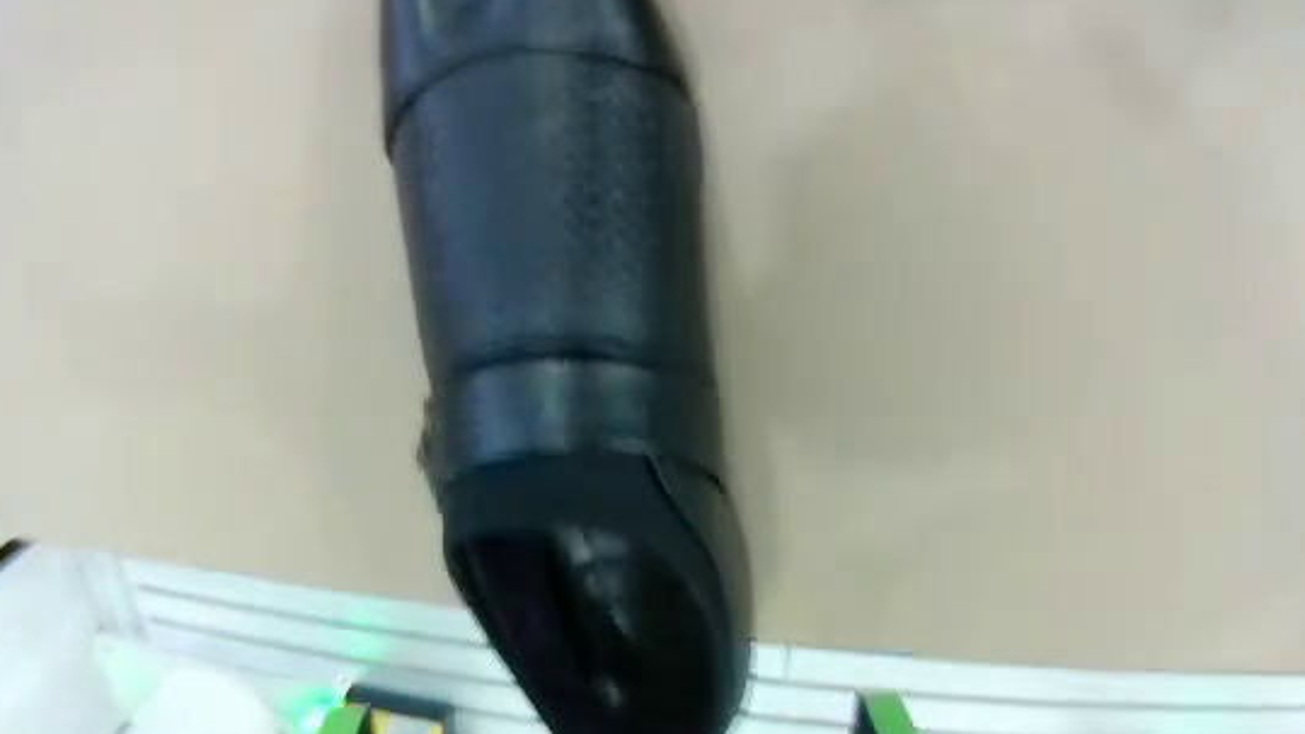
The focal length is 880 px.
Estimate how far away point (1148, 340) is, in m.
0.233
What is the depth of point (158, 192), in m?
0.280
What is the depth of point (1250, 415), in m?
0.234
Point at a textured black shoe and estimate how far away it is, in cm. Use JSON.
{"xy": [536, 90], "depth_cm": 19.4}
